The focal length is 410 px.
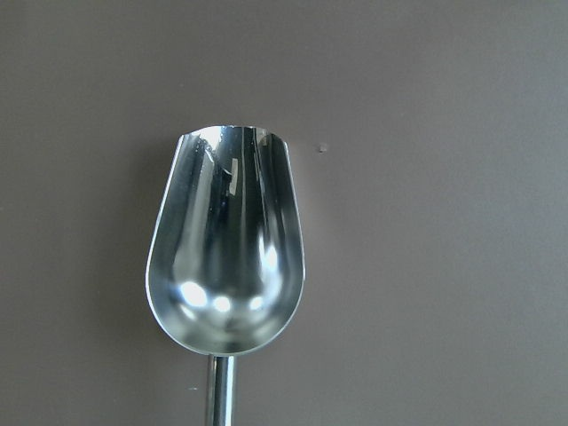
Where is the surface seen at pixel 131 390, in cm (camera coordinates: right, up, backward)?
(-11.2, -13.0, -29.8)

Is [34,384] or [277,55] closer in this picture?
[277,55]

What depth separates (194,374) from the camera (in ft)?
0.97

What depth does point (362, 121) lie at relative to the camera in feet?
0.92

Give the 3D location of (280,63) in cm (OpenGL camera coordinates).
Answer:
(-0.3, 10.1, -27.9)

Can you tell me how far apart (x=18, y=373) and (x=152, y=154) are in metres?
0.19

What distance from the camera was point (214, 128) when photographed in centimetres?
25.2

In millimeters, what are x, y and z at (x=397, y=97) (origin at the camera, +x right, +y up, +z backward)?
(76, 77, -277)

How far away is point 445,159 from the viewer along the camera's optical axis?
0.911 ft

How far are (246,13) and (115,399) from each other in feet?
0.95

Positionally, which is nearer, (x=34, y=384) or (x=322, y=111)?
(x=322, y=111)

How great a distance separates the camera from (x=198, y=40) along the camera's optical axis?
280 millimetres

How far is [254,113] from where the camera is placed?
282 millimetres

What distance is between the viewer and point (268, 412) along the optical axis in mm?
296

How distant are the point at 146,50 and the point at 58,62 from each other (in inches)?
2.50

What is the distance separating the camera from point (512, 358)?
286 millimetres

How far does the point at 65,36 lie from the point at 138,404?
266mm

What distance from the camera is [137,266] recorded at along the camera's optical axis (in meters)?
0.29

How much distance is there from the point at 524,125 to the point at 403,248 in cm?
11.5

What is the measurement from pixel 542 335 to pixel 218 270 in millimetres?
227

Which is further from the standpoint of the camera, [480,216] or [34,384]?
[34,384]
